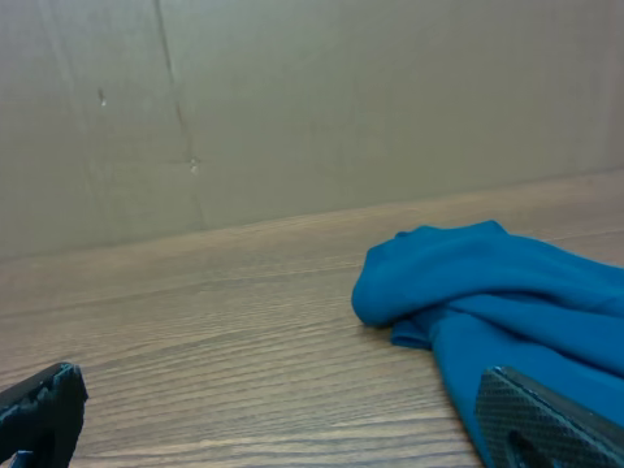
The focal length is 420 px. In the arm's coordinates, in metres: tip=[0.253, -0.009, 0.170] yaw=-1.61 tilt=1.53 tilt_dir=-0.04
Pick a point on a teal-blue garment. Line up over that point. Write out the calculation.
Teal-blue garment: pixel (529, 312)
Going straight down, the gripper lands: below the image
Offset right in the image: about 0.148 m
Offset up in the image: about 0.155 m
Image right, in the arm's axes = (cos(yaw), sin(yaw)) = (cos(-1.61), sin(-1.61)) = (-0.039, -0.999)
Image up, in the arm's axes = (-sin(yaw), cos(yaw)) = (0.999, -0.039)
Move = offset right * image right + offset up * image up = 0.148 * (-0.039, -0.999) + 0.155 * (0.999, -0.039) = (0.149, -0.154) m
New position = tip + move = (0.253, -0.009) + (0.149, -0.154) = (0.402, -0.163) m
Length of the move = sqrt(0.149^2 + (-0.154)^2) = 0.214 m
Lined up to begin with (within 0.02 m)? 0.214 >= 0.02, so no
